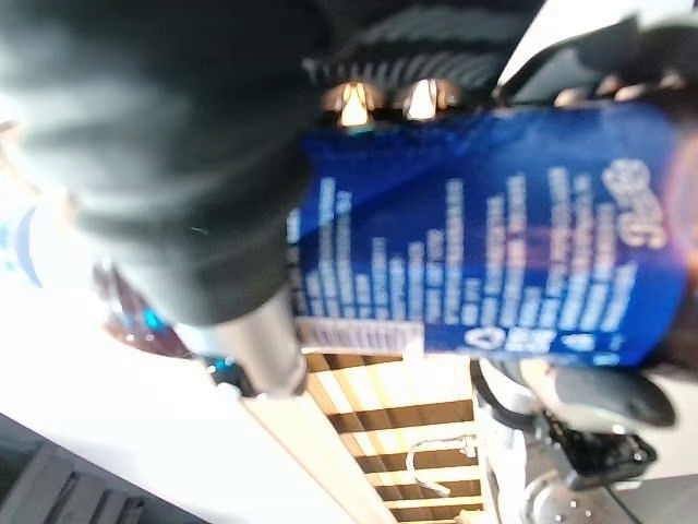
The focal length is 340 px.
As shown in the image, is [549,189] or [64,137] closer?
[64,137]

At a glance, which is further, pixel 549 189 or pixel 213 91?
pixel 549 189

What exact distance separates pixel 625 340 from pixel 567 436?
18.3 centimetres

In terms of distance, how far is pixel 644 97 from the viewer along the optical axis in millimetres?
78

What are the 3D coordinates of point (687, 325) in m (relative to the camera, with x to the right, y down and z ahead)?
(0.084, 0.011, 0.081)

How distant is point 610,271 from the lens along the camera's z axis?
0.073m

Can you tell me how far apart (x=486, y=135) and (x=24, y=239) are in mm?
131

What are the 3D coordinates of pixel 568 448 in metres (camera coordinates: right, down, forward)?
(0.150, 0.107, 0.219)

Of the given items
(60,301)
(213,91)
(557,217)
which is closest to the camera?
(213,91)

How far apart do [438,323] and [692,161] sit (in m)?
0.062

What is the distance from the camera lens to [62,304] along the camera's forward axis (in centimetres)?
10.8

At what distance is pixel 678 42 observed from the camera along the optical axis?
7.1 cm

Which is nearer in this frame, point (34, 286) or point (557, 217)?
point (557, 217)

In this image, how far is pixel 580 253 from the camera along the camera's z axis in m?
0.072

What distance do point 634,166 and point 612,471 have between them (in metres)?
0.222

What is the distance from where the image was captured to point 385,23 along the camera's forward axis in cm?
6.2

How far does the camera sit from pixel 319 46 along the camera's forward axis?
5.5 centimetres

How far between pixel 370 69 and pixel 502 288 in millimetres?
62

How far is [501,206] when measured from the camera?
0.243ft

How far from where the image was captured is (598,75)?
8.2 centimetres

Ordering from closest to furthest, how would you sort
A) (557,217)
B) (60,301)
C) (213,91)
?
(213,91) < (557,217) < (60,301)

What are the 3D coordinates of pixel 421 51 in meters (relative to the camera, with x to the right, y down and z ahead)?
(0.020, -0.051, 0.078)

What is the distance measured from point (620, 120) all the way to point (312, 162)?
69mm
